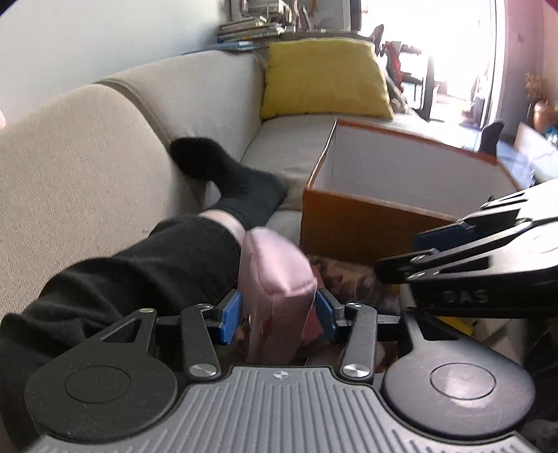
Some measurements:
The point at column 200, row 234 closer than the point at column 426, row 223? no
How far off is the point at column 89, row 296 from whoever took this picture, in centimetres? 13.2 centimeters
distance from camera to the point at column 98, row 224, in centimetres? 22.5 centimeters
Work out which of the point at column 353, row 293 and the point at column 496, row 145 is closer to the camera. the point at column 353, row 293
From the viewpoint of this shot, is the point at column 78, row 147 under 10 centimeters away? no
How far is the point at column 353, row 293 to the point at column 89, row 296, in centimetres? 21.1 centimeters
